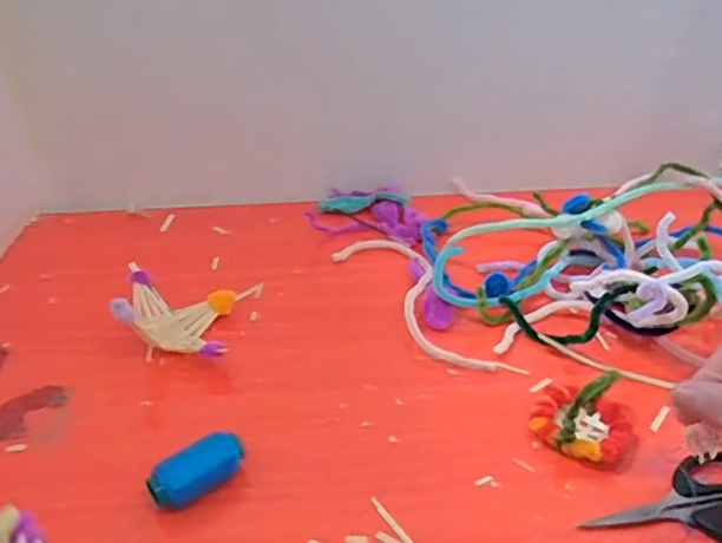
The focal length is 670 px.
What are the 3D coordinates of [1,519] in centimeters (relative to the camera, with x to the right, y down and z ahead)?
(-15.1, 10.4, 28.1)

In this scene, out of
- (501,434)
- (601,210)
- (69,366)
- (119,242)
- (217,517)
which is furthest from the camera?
(119,242)

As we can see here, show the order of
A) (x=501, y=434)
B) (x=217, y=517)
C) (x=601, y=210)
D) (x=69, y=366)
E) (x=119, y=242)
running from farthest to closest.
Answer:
(x=119, y=242) → (x=601, y=210) → (x=69, y=366) → (x=501, y=434) → (x=217, y=517)

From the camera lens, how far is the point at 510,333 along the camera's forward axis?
505 millimetres

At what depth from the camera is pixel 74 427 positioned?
0.44 m

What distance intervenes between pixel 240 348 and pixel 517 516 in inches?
9.18

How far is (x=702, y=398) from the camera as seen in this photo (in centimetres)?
32.4

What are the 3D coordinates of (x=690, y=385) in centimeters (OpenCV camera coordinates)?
(16.3, 5.6, 33.1)

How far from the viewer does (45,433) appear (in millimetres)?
434

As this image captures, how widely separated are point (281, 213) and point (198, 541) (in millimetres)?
361

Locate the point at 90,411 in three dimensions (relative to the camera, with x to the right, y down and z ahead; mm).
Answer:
(-182, 94, 450)

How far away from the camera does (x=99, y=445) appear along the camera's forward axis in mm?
427

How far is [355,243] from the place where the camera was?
1.994 ft

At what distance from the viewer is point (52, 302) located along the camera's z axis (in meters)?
0.55

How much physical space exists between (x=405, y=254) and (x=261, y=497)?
27.1cm

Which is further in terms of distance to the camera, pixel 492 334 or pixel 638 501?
pixel 492 334

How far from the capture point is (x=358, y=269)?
1.921 ft

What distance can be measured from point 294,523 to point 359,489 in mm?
43

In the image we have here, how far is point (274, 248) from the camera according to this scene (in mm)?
617

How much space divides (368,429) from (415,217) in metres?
0.26

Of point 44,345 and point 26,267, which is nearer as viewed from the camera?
point 44,345

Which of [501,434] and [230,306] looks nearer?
[501,434]

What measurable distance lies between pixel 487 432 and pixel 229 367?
190 millimetres
